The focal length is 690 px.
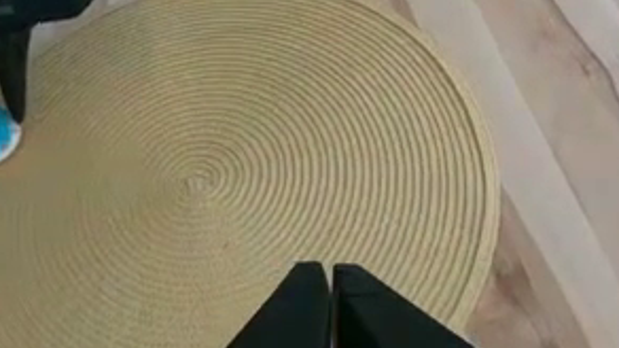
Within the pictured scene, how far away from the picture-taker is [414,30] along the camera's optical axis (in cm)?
48.5

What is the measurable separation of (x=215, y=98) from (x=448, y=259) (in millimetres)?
192

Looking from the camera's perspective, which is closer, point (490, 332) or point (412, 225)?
point (490, 332)

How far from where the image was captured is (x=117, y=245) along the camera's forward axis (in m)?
0.42

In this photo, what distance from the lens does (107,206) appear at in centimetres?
43.6

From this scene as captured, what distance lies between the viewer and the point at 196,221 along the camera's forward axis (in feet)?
1.39

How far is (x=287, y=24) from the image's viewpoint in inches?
19.81

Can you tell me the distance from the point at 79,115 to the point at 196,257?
14.8 cm

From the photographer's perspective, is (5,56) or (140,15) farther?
(140,15)

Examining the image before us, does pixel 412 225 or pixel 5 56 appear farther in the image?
pixel 5 56

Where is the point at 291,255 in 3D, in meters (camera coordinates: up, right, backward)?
(-0.048, -0.011, -0.405)

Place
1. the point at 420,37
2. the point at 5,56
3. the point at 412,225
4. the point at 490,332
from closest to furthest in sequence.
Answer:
the point at 490,332
the point at 412,225
the point at 5,56
the point at 420,37

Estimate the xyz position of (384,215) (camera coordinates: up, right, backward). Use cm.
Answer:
(-2.5, 4.4, -41.1)

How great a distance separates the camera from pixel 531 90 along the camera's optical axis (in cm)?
45.1

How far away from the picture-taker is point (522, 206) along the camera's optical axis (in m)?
0.41

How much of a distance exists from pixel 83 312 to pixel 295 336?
0.35m

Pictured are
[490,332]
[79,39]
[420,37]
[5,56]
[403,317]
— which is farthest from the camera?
[79,39]

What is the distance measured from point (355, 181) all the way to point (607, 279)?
15.1 cm

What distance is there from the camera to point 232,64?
487 mm

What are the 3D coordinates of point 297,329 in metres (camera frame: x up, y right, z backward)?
(-0.018, -0.001, -0.081)

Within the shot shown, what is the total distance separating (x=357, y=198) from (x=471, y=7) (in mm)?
175

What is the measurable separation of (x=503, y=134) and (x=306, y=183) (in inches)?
4.98

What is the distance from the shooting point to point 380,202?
41.6cm
